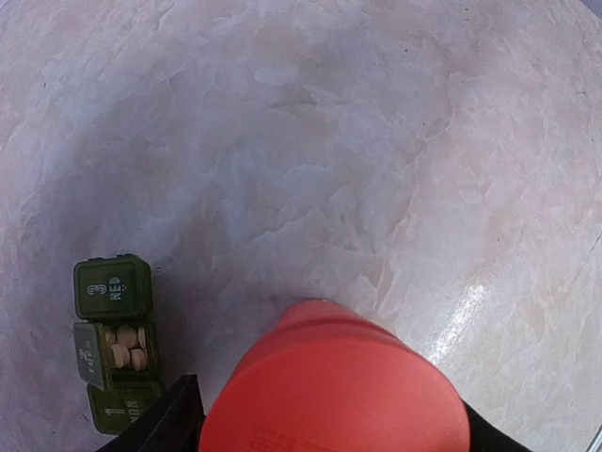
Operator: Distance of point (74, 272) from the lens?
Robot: roughly 137 millimeters
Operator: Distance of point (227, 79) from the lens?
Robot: roughly 181 millimeters
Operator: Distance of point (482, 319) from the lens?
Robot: roughly 157 millimeters
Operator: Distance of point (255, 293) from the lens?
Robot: roughly 161 millimeters
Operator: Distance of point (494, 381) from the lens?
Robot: roughly 151 millimeters
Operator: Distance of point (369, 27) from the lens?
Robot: roughly 188 millimeters
